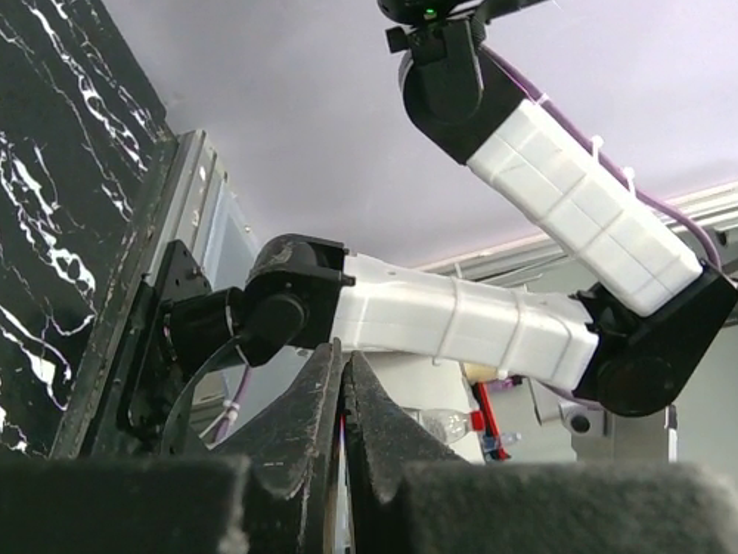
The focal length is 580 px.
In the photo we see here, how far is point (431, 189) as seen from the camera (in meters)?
0.727

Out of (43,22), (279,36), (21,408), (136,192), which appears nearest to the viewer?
(21,408)

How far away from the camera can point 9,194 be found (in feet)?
1.059

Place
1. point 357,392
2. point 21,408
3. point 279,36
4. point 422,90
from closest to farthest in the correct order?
point 357,392 < point 21,408 < point 422,90 < point 279,36

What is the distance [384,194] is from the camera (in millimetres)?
726

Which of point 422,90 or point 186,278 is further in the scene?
point 186,278

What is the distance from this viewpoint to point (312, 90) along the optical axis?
626 mm

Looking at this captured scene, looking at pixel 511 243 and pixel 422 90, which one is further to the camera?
pixel 511 243

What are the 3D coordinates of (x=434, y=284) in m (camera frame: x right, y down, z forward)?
(0.047, 0.005, 0.419)

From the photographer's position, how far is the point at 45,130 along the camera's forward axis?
1.224ft

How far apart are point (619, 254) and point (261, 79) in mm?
407

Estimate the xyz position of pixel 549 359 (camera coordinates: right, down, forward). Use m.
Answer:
(0.131, 0.060, 0.423)

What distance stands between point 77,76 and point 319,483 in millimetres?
462

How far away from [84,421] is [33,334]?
0.061 metres

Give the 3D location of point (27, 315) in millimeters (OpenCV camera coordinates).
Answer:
(-190, 21, 311)

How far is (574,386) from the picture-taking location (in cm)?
43.3

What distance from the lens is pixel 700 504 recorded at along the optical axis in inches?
1.28

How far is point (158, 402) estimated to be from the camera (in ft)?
1.326

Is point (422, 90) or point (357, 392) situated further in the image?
point (422, 90)

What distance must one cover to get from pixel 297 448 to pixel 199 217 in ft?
1.763

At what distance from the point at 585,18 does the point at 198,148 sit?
0.426 m

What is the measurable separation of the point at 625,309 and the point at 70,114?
423mm

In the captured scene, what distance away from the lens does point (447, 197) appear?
0.736 m
